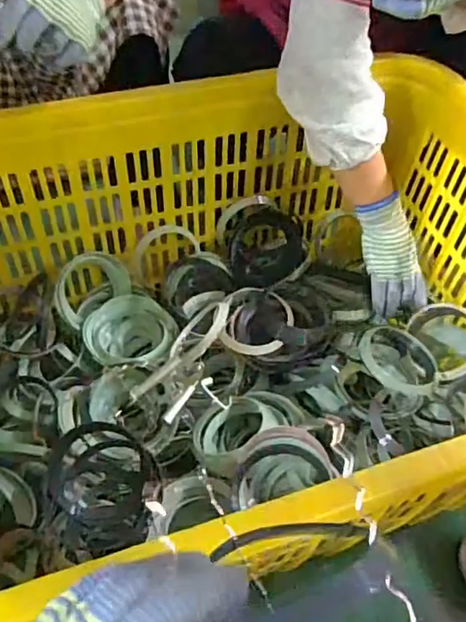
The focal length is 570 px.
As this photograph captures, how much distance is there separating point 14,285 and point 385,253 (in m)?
0.57

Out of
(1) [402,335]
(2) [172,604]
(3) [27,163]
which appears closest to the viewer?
(2) [172,604]

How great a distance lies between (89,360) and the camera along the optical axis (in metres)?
0.84

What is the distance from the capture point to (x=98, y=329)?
857 millimetres

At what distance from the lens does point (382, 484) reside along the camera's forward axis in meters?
0.42

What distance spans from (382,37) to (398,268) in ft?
1.21

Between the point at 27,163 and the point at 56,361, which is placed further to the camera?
the point at 56,361

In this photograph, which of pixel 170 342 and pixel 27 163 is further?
pixel 170 342

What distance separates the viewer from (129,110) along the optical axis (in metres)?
0.76

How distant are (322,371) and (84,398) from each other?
33.8 centimetres

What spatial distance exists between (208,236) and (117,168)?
207 mm

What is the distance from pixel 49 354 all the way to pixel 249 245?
375 millimetres

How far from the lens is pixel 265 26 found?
2.979 ft

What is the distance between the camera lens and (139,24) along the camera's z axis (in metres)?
0.78

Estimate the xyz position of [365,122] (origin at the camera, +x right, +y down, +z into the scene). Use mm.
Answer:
(174, -246, 757)

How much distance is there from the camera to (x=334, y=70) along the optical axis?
73.4cm

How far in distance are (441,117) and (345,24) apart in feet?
0.69

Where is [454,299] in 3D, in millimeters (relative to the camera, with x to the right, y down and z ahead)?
(339, -16, 877)

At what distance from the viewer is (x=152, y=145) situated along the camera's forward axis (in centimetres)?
79.5

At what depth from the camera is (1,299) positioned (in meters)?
0.89

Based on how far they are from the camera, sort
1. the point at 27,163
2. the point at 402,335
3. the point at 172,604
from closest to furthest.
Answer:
the point at 172,604 → the point at 27,163 → the point at 402,335

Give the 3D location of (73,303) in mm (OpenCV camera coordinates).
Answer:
(-262, -11, 923)
